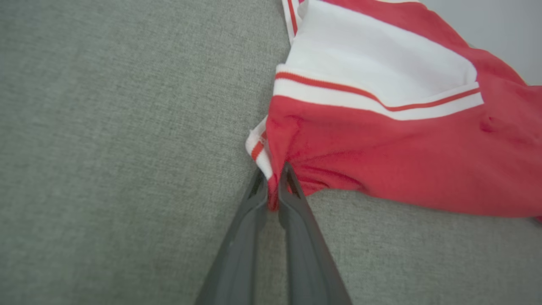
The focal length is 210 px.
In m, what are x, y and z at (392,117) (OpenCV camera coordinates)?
(0.071, -0.016, 0.119)

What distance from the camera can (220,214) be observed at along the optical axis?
87 millimetres

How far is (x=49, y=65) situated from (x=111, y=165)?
5.7 cm

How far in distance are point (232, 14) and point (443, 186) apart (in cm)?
16.4

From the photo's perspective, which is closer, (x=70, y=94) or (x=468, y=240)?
(x=70, y=94)

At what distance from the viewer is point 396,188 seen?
0.361 ft

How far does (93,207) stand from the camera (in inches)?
2.99

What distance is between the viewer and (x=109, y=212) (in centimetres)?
7.7

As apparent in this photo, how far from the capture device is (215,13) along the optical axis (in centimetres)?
12.6

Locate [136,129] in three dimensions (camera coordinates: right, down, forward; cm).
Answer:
(-5.8, -0.7, 8.9)

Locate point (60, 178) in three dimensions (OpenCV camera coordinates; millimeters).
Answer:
(-79, 12, 76)

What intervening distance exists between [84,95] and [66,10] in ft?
0.18

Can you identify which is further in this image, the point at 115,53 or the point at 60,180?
the point at 115,53

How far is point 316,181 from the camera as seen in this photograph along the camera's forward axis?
102 millimetres

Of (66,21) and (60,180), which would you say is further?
(66,21)

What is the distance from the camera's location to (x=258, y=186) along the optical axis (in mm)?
85

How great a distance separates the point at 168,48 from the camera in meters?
0.11

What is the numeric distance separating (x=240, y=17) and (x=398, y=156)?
12.7 cm

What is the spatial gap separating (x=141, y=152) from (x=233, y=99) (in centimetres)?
4.9

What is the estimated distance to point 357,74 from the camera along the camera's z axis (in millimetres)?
131

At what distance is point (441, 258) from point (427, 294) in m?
0.02
